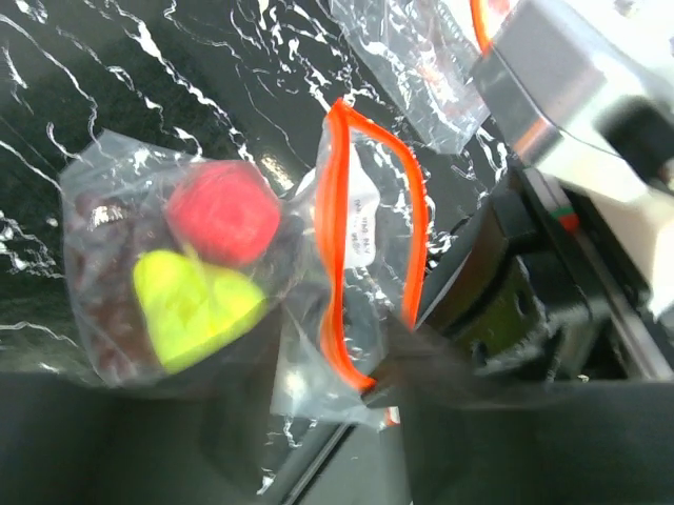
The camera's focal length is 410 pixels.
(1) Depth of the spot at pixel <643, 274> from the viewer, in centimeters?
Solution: Approximately 10.4cm.
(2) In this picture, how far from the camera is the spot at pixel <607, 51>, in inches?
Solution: It's about 2.9in away.
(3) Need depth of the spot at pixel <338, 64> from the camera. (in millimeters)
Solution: It's 436mm away.
